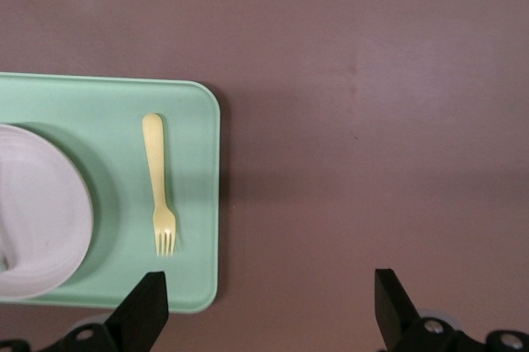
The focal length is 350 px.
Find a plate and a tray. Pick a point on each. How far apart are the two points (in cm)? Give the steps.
Plate: pixel (46, 201), depth ≈ 39.5 cm
Tray: pixel (88, 115), depth ≈ 38.1 cm
Gap across the image ≈ 11.2 cm
Depth gap = 39.5 - 38.1 = 1.4 cm
Straight-line distance = √(gap across the image² + depth gap²) = √(11.2² + 1.4²) = 11.3 cm
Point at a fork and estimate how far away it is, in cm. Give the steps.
Position in the image: (163, 218)
Edges: (152, 113), (168, 255)
Apparent size = √((168 - 152)² + (255 - 113)²) = 143 px
Physical size ≈ 16.3 cm
Depth = focal length · physical size / apparent size = 350 · 16.3 / 143 = 39.9 cm
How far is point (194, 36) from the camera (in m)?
0.369
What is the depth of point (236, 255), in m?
0.406
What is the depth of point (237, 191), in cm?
39.4
